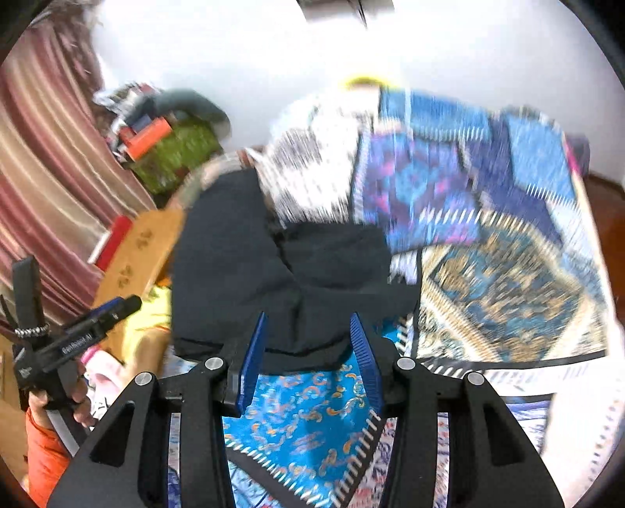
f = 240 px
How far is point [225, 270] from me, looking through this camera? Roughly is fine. Roughly 26 centimetres
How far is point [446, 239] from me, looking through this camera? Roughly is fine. Roughly 23 centimetres
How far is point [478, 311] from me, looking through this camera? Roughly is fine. Roughly 18 centimetres
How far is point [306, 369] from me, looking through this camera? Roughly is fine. Roughly 22 centimetres
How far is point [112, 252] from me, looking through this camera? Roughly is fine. Roughly 73 centimetres
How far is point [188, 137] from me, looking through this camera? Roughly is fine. Roughly 114 centimetres
